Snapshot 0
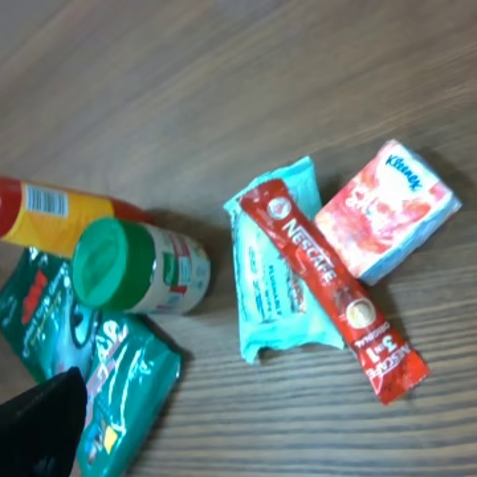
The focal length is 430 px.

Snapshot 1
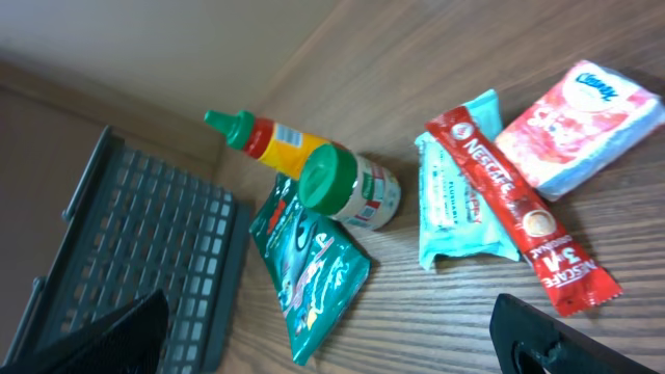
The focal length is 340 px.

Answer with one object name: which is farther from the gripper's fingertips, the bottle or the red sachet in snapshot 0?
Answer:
bottle
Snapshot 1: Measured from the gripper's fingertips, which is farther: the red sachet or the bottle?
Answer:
bottle
